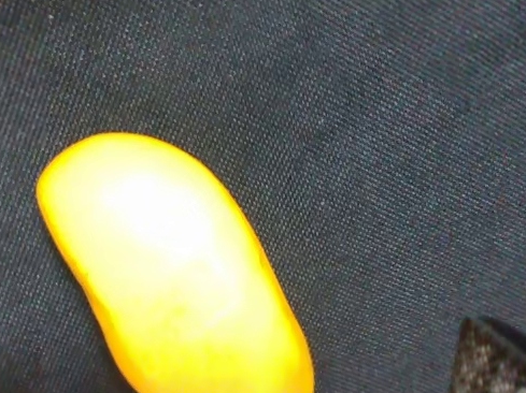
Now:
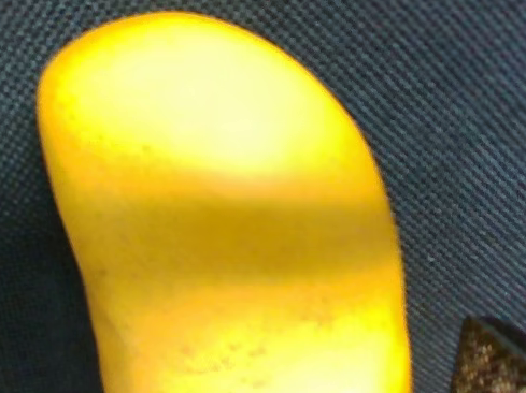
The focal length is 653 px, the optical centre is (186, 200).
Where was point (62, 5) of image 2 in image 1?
[43, 148]
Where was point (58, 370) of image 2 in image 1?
[97, 377]
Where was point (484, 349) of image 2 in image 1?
on the gripper
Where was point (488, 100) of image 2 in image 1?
[302, 135]
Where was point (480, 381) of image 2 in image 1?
on the gripper
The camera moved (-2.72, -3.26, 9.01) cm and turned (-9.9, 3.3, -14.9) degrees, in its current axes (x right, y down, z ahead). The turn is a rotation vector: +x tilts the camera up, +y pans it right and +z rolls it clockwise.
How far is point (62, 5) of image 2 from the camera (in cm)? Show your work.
Same point in image 1: (43, 148)
Lens distortion: small
Corrected for the turn = (43, 148) rotated by (9.9, -3.3, 14.9) degrees = (32, -11)
Shift in x = 32 - 62 = -30 px
Pixels from centre = 32 - 186 = -154 px
Depth = (focal length * move right - pixels from centre * move ahead) / shift = (653 * (-2.72) - (-154) * 9.01) / (-30) = (-1776.16 - (-1387.54)) / (-30) = -388.62 / (-30) = 13.0 cm
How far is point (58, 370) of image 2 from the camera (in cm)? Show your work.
Same point in image 1: (97, 377)
Lens distortion: small
Corrected for the turn = (97, 377) rotated by (9.9, -3.3, 14.9) degrees = (34, 230)
Shift in y = 230 - 370 = -140 px
Pixels from centre = 230 - 200 = 30 px
Depth = (focal length * move down - pixels from centre * move ahead) / shift = (653 * (-3.26) - 30 * 9.01) / (-140) = (-2128.78 - 270.3) / (-140) = -2399.08 / (-140) = 17.1 cm
